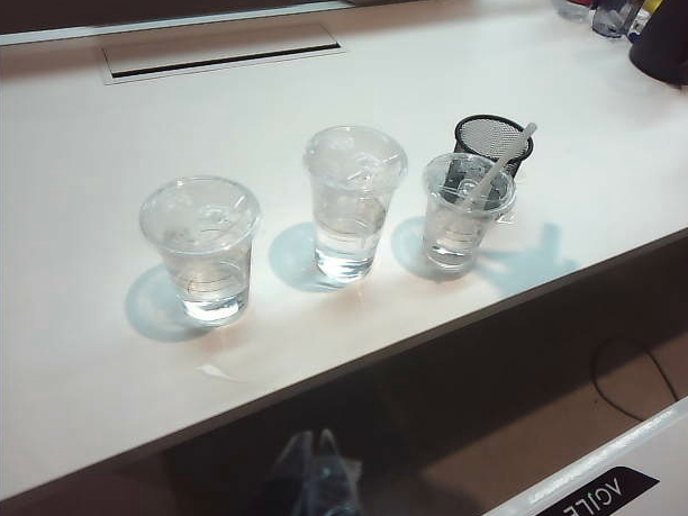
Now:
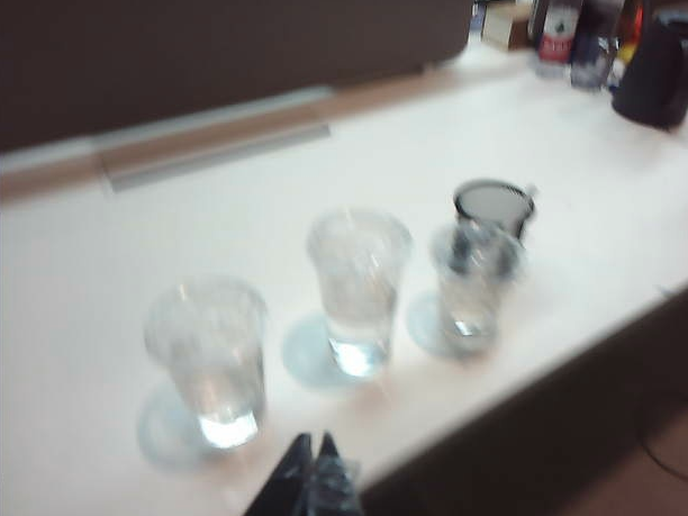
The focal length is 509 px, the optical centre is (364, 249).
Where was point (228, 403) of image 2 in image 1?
[216, 291]
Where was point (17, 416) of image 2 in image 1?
[13, 282]
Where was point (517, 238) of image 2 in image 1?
[510, 174]
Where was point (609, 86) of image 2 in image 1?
[630, 34]
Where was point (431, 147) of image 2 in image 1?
[440, 75]
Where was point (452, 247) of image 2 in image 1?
[445, 176]
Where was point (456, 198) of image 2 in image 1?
[457, 128]
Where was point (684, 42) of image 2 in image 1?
out of view
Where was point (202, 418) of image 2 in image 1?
[190, 301]
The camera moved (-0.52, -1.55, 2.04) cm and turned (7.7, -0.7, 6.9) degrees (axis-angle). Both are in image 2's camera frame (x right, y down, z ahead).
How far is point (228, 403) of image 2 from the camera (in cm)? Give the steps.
Match in image 1: (216, 291)
Lens distortion: small
With the camera's turn undone = (216, 291) rotated by (-7.7, 0.7, -6.9) degrees = (230, 378)
Shift in y = 378 - 403 = -25 px
Pixels from centre = 378 - 249 = 129 px
Depth = (focal length × move down - pixels from centre × move ahead) / shift = (509 × (-1.55) - 129 × 2.04) / (-25) = (-788.95 - 263.16) / (-25) = -1052.11 / (-25) = 42.1 cm
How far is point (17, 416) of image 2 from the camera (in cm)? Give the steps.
Match in image 1: (13, 282)
Lens distortion: small
With the camera's turn undone = (13, 282) rotated by (-7.7, 0.7, -6.9) degrees = (25, 394)
Shift in y = 394 - 416 = -22 px
Pixels from centre = 394 - 249 = 145 px
Depth = (focal length × move down - pixels from centre × move ahead) / shift = (509 × (-1.55) - 145 × 2.04) / (-22) = (-788.95 - 295.8) / (-22) = -1084.75 / (-22) = 49.3 cm
